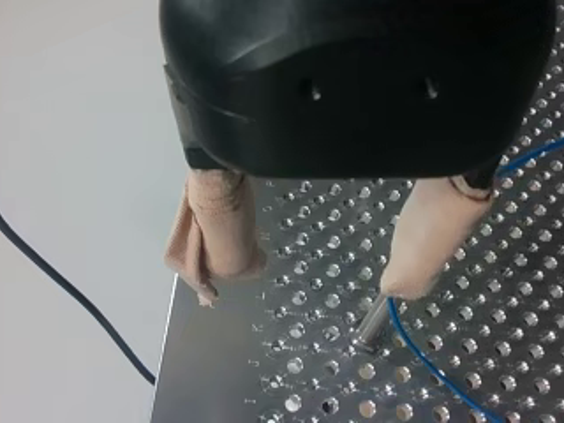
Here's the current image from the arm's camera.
Looking at this photo, what's the depth of the thin post at pixel <374, 323>? (in mm) Tell me briefly.
=> About 272 millimeters from the camera.
What depth would a depth sensor at the camera report for the point at <74, 111>? (in mm) Tell me briefly.
=> Around 377 millimeters.
What distance is the point at <267, 230> from the camera at? (in mm) Tell me briefly.
=> Around 336 millimeters.
What's the camera depth reading for the point at <159, 282>? (in mm) Tell me briefly.
=> 317 millimeters from the camera.
depth from camera for the point at <358, 289>
(in mm) Tell me briefly.
=> Somewhere near 320 millimeters.
What depth does the camera see the point at <300, 282> at? (in mm) Tell me briefly.
=> Estimated at 320 millimeters.
What's the 3D distance the point at <159, 282> to the thin post at pixel <374, 323>? (in mm) Tell me briefly.
=> I get 129 millimeters.
